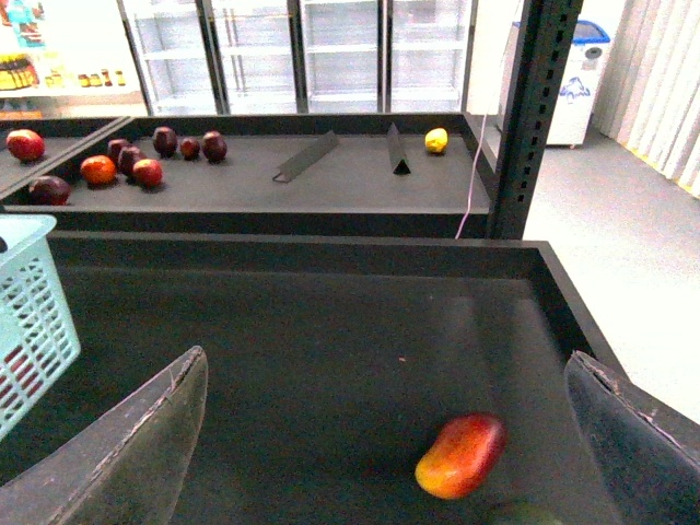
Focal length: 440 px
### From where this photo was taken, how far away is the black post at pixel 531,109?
about 26.2 inches

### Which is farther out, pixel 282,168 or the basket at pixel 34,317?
pixel 282,168

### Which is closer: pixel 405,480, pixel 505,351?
pixel 405,480

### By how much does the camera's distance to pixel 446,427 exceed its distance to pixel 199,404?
about 15.9 inches

